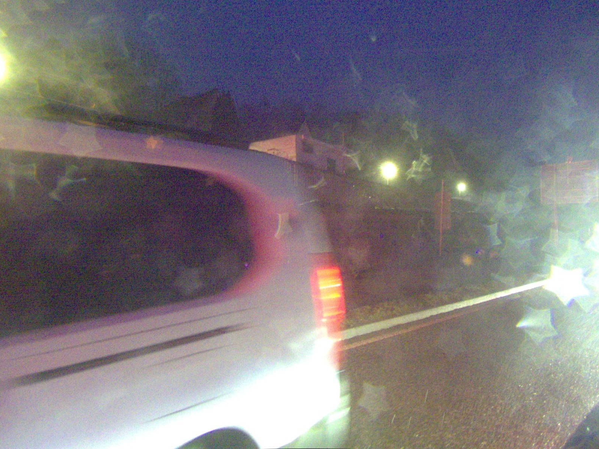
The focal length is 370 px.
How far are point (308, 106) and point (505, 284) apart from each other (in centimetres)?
806

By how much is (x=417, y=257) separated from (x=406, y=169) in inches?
1938

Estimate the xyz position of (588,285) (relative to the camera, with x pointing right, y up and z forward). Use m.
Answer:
(7.10, -1.44, 8.94)

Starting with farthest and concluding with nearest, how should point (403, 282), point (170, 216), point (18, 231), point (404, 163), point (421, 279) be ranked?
point (404, 163) → point (421, 279) → point (403, 282) → point (170, 216) → point (18, 231)

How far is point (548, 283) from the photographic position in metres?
9.18

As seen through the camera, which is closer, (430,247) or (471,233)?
(430,247)

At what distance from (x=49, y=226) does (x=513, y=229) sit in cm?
6375

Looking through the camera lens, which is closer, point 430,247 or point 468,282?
point 468,282

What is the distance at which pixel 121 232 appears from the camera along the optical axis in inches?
49.7

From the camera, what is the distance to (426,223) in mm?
19384

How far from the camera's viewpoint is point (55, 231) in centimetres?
109

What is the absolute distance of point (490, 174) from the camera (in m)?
55.5

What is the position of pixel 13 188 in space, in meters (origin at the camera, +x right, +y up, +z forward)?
(-0.82, 0.10, 1.09)

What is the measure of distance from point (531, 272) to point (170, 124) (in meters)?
11.2

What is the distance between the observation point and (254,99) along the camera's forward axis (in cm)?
153

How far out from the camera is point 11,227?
1038mm

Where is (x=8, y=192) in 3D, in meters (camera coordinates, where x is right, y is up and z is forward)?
(-0.81, 0.09, 1.06)

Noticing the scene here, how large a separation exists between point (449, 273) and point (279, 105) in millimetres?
9575

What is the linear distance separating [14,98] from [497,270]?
12.0 meters

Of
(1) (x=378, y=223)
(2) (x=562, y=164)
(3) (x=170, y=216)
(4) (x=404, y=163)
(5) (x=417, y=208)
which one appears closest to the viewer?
(3) (x=170, y=216)

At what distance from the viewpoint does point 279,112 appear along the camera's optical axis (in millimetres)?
1685

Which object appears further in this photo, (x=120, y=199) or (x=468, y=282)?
(x=468, y=282)

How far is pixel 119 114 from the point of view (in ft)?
4.31
